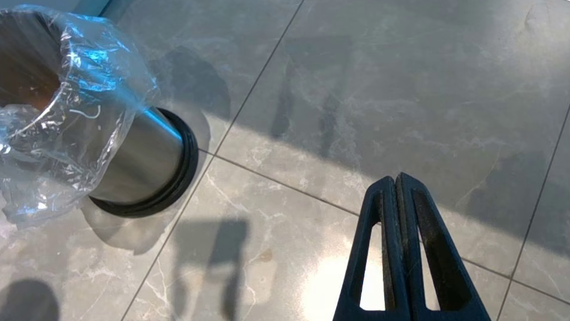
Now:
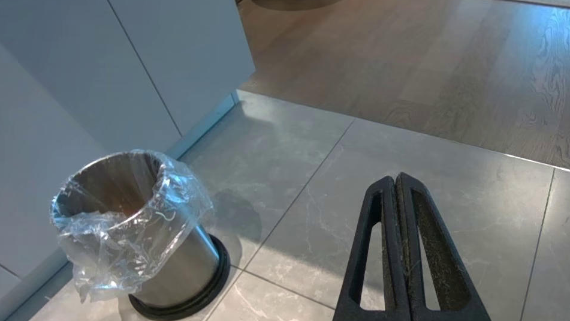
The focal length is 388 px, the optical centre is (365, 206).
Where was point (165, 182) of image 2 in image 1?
[74, 61]
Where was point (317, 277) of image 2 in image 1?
[301, 162]
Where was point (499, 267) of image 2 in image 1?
[516, 149]
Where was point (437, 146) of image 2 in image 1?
out of view
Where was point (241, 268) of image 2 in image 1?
[211, 153]
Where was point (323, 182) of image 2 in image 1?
[302, 35]
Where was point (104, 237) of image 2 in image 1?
[5, 150]
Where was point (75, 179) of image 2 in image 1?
out of view
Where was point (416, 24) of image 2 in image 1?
out of view
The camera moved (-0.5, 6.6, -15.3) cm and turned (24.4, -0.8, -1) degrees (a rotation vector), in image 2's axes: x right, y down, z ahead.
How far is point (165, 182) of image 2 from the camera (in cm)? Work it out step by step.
In image 1: (74, 61)
Lens distortion: small
With the camera's turn undone = (74, 61) rotated by (-24.4, 0.8, 1) degrees = (101, 228)
Disparity in x = 101 - 165 = -64 px
Pixels from centre = 101 - 365 = -264 px
Depth = (focal length · move right - pixels from centre · move ahead) / disparity = (388 · (-0.5) - (-264) · (-15.3)) / (-64) = (-194 - 4039.2) / (-64) = -4233.2 / (-64) = 66.1 cm
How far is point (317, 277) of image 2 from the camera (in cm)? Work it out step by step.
In image 1: (301, 162)
Lens distortion: small
With the camera's turn undone = (301, 162) rotated by (-24.4, 0.8, 1) degrees = (303, 330)
Disparity in y = 330 - 277 = 53 px
Pixels from centre = 330 - 206 = 124 px
Depth = (focal length · move down - pixels from centre · move ahead) / disparity = (388 · 6.6 - 124 · (-15.3)) / 53 = (2560.8 - (-1897.2)) / 53 = 4458 / 53 = 84.1 cm
